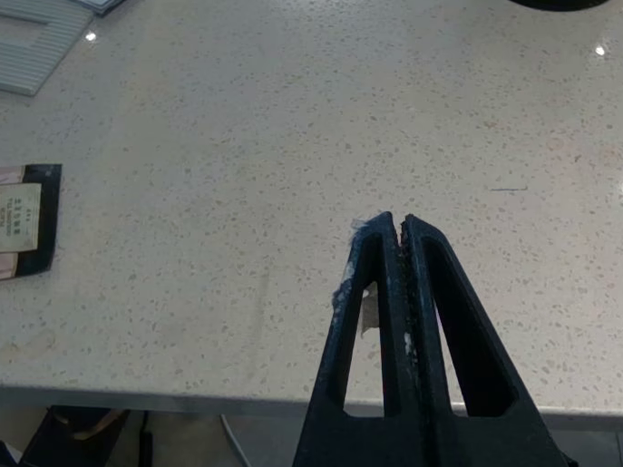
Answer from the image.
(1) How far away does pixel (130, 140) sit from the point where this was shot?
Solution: Looks like 17.4in.
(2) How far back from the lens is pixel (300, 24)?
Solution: About 19.7in.
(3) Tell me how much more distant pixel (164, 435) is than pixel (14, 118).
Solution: Just about 28.1in.
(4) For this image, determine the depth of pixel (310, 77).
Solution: The depth is 18.3in.
